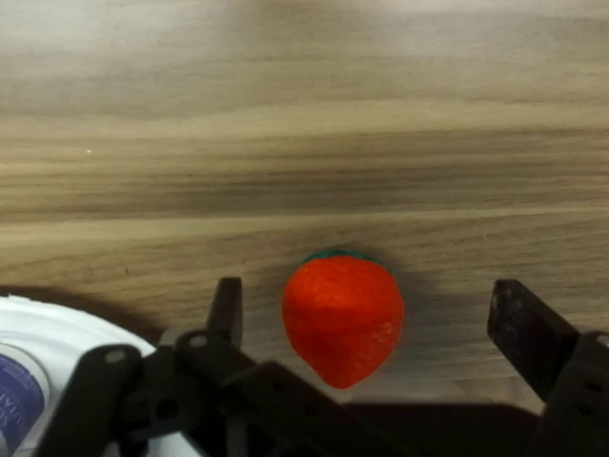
Query: What's the range from the camera to the surface at column 309, row 276? Roughly is fine.
Result: 6 inches
Query: Check whether the distance from the camera to the surface at column 531, row 98 exceeds 20 inches. Yes or no?
Result: No
Query: Quick one: depth of the surface at column 353, row 362? Roughly is fine.
Result: 6 inches
Query: What is the distance between the camera and the orange toy at column 342, row 313? Roughly is fine.
Result: 6 inches
Query: Which of the surface at column 32, row 160 or the surface at column 382, row 405 is the shorter distance from the camera?
Result: The surface at column 382, row 405
Query: Depth estimate for the surface at column 265, row 316, please. Roughly is fine.
Result: 8 inches
Query: Report the depth value at the surface at column 248, row 303. Roughly is fine.
Result: 8 inches
Query: Give the 3D distance separating the surface at column 32, row 160 and the orange toy at column 342, row 313. Roughly is fine.
Result: 5 inches
